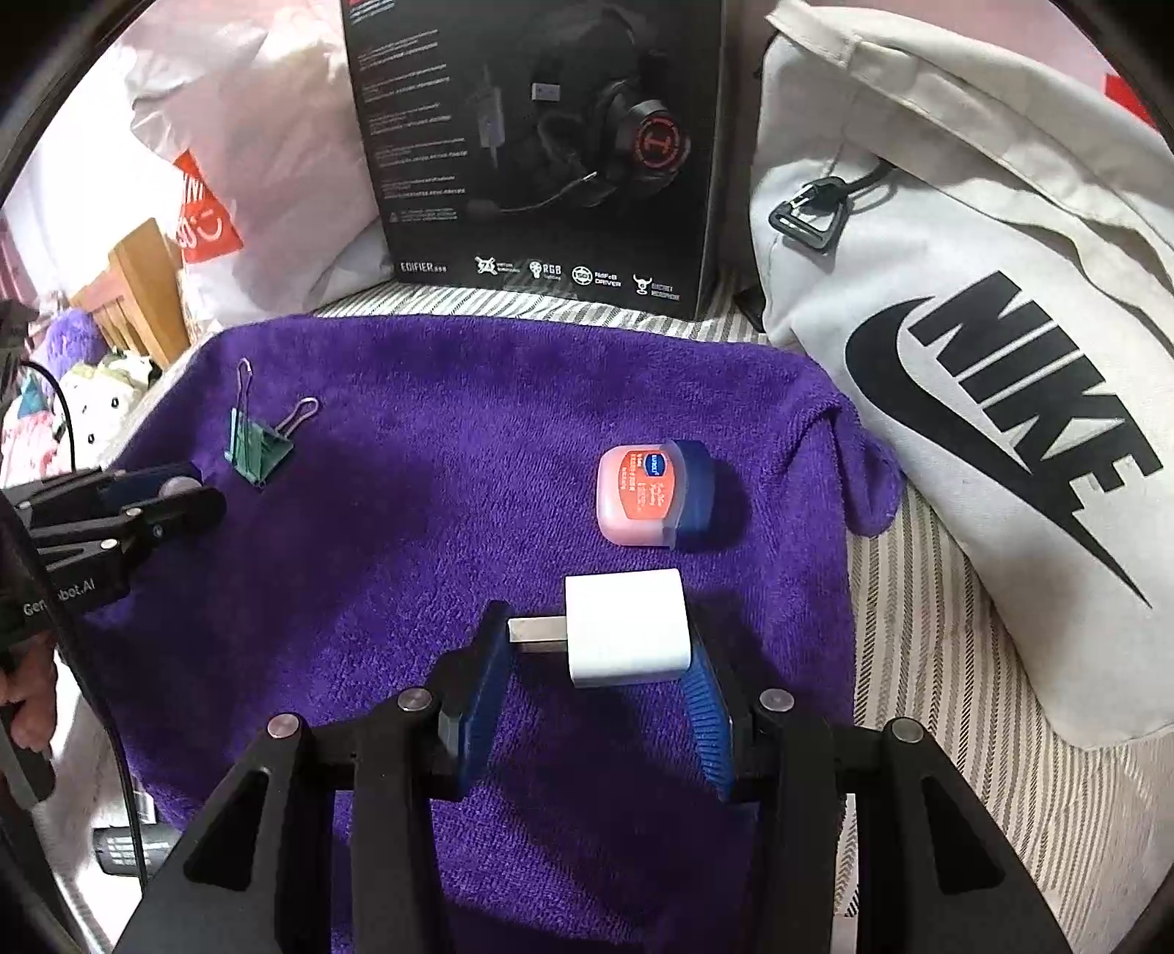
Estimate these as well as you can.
Pulling the teal binder clip at pixel (258,448) to centre it in the picture: is the leading edge its left or right side?
right
Suppose a bug flipped the camera feed horizontally. Would the teal binder clip at pixel (258,448) then show up to the left or right of the blue lid at pixel (695,518)?
right
Is it correct to say that the white charger cube at pixel (625,621) sits farther from the camera than the teal binder clip at pixel (258,448)?
no
